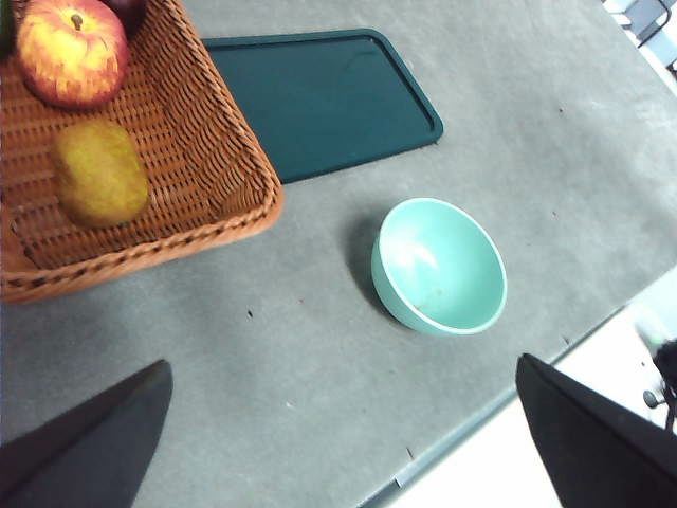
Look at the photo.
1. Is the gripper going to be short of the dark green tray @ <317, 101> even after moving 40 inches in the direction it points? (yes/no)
No.
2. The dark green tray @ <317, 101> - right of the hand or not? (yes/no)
No.
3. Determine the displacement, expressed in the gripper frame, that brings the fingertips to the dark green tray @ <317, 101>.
3.0 centimetres to the left, then 4.6 centimetres up, then 40.8 centimetres forward.
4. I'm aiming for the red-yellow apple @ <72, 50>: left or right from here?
Left.
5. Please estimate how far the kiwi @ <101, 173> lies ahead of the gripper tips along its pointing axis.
19.4 centimetres.
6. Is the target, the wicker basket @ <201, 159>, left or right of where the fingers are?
Left.
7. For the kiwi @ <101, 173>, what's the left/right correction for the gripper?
15.4 centimetres to the left.
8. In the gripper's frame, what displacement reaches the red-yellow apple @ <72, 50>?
17.9 centimetres to the left, then 8.6 centimetres up, then 23.4 centimetres forward.
